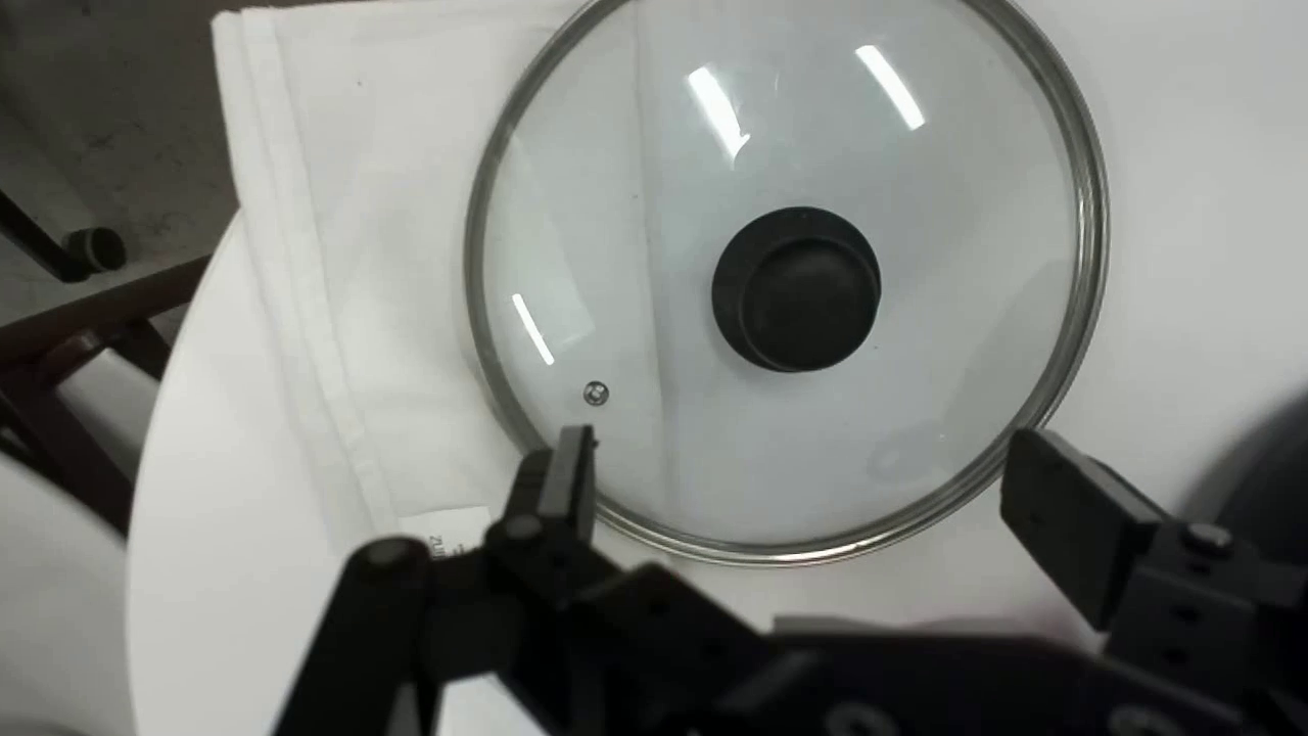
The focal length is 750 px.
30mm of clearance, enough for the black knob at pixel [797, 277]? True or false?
False.
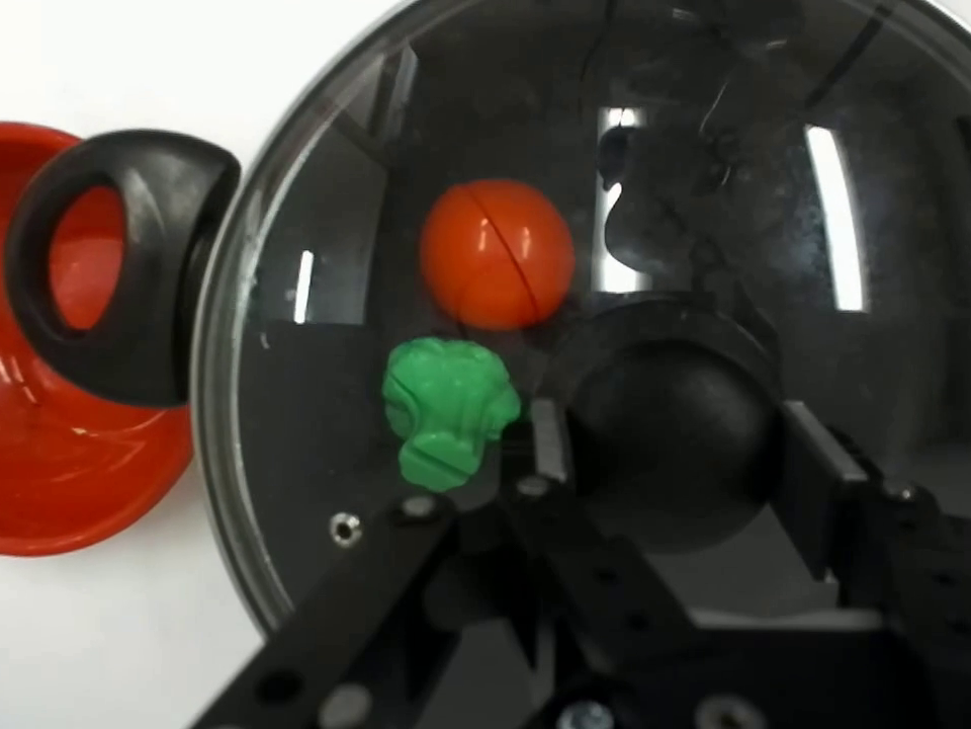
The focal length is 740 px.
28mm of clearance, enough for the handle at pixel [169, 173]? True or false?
False.
